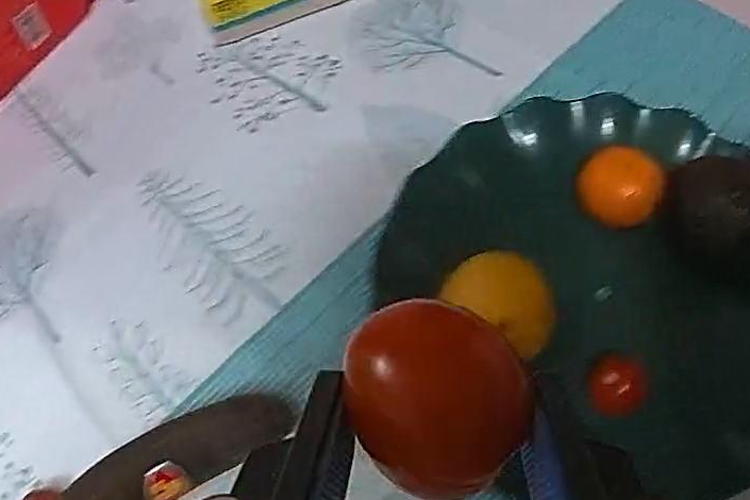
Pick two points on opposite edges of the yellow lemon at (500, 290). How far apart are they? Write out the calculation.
Physical size ≈ 5.0 cm
Opposite edges: (462, 263), (552, 328)
Size in the image = √((552 - 462)² + (328 - 263)²) = 111 px
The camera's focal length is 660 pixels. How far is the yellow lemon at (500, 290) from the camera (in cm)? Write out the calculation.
Distance from the camera = focal length · physical size / size in the image = 660 · 5.0 / 111 = 29.7 cm
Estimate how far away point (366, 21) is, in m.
0.465
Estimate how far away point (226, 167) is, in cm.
40.1
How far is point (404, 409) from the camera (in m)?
0.104
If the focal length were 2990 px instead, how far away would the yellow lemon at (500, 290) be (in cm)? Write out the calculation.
Distance from the camera = focal length · physical size / size in the image = 2990 · 5.0 / 111 = 134.7 cm
